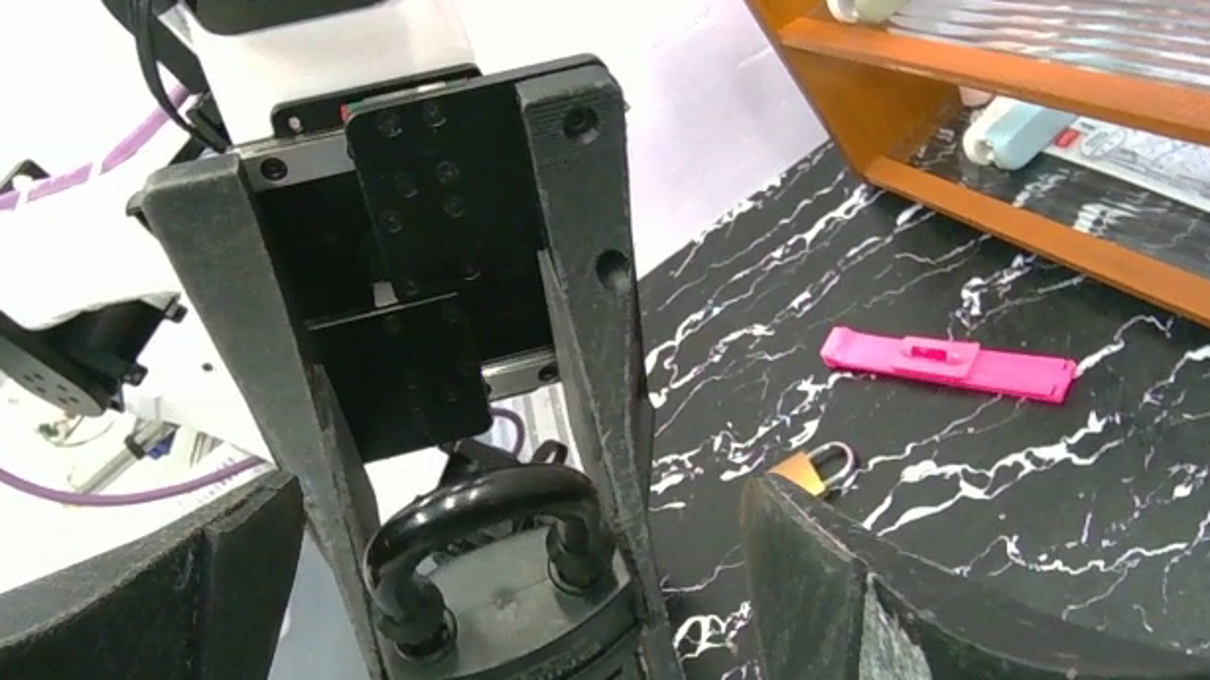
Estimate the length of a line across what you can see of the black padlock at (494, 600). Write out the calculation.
Real size ≈ 5.0 cm
Edge pixels: (385, 640), (618, 556)
Size in pixels = √((618 − 385)² + (640 − 556)²) = 248 px
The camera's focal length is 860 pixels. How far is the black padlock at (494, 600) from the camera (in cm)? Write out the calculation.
Distance from the camera = focal length × real size / size in pixels = 860 × 5.0 / 248 = 17.3 cm
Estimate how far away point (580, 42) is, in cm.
71.8
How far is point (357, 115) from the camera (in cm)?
18.5
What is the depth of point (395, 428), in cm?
23.7
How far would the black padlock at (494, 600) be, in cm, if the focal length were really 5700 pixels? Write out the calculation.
Distance from the camera = focal length × real size / size in pixels = 5700 × 5.0 / 248 = 114.9 cm
